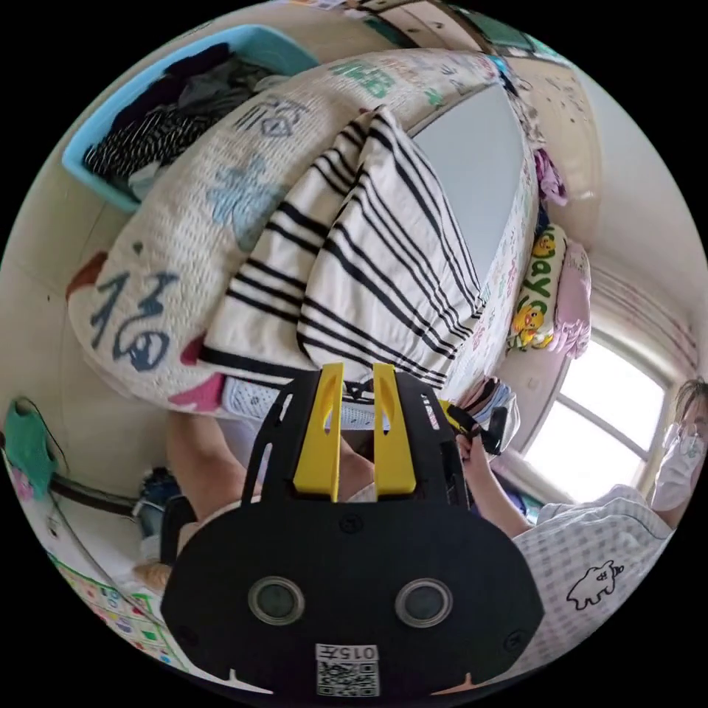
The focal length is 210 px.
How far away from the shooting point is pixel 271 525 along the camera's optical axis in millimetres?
44

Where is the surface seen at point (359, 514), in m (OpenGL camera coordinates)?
(0.001, -0.042, -0.048)

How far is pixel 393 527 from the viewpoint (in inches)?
1.76

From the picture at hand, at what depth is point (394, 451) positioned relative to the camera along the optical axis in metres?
0.073

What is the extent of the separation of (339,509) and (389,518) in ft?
0.047

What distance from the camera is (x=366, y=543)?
0.041 meters

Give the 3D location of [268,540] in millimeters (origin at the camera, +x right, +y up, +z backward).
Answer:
(-24, -48, -40)

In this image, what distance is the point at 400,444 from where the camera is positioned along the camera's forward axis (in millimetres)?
75

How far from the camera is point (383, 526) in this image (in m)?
0.045

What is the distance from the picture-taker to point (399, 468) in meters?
0.067

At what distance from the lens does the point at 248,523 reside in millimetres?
44

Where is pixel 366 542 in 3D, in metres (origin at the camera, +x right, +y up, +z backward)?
(0.003, -0.047, -0.042)

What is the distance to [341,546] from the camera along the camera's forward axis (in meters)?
0.041
